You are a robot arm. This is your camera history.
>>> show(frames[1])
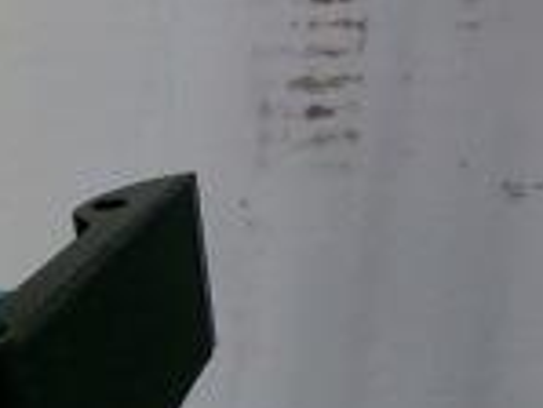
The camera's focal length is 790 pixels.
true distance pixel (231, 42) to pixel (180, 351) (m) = 0.227
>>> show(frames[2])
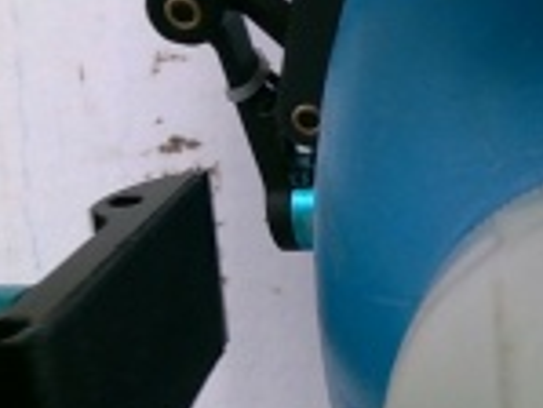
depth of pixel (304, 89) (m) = 0.131
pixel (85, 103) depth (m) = 0.332
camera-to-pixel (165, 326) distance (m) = 0.097
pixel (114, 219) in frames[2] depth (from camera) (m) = 0.097
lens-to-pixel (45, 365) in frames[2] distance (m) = 0.075
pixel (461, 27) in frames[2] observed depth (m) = 0.071
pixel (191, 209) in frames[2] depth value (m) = 0.105
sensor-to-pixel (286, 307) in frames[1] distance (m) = 0.301
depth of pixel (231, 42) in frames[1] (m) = 0.318
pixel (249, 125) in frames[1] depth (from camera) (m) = 0.312
